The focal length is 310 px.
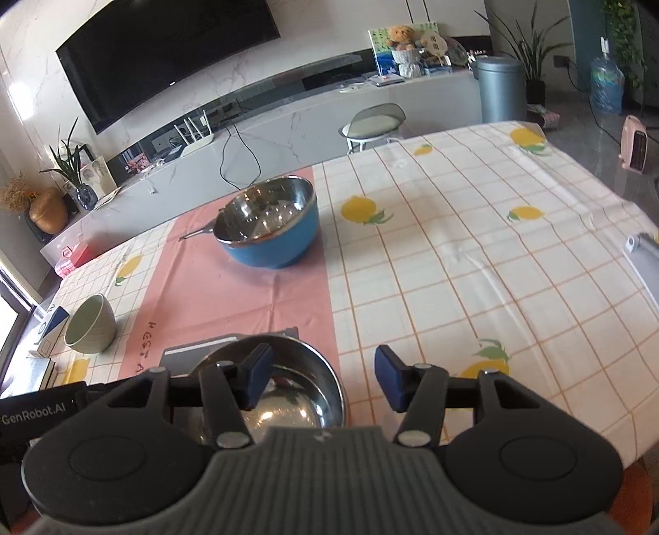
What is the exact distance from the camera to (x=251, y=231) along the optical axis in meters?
0.366

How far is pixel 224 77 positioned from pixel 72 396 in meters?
1.678

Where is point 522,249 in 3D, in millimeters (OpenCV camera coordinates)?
(205, -29, 272)

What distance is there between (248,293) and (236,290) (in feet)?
0.071

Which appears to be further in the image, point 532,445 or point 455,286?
point 455,286

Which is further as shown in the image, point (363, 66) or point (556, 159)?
point (363, 66)

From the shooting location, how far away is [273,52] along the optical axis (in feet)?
4.107

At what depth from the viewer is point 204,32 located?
105.3cm

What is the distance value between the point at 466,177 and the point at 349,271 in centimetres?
22.5

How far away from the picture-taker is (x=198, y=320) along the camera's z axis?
1.127ft

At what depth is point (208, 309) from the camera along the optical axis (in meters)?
0.351

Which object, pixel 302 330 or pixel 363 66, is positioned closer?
pixel 302 330

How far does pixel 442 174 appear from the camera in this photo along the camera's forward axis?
40.3cm

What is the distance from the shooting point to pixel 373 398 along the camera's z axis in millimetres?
223

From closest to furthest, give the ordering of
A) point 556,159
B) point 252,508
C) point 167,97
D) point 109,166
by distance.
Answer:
point 252,508
point 556,159
point 167,97
point 109,166

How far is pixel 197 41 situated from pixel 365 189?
139.2 centimetres

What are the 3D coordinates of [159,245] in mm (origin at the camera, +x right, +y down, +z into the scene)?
(-306, -58, 514)

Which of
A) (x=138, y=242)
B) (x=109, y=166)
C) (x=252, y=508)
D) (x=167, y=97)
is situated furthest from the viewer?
(x=109, y=166)

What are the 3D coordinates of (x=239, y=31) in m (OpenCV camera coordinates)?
(-0.407, -1.171, 1.078)

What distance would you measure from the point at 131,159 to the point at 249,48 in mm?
1013

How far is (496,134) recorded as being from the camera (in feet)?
1.474

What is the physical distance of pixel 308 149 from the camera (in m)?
1.422

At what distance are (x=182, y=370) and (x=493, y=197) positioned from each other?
16.47 inches
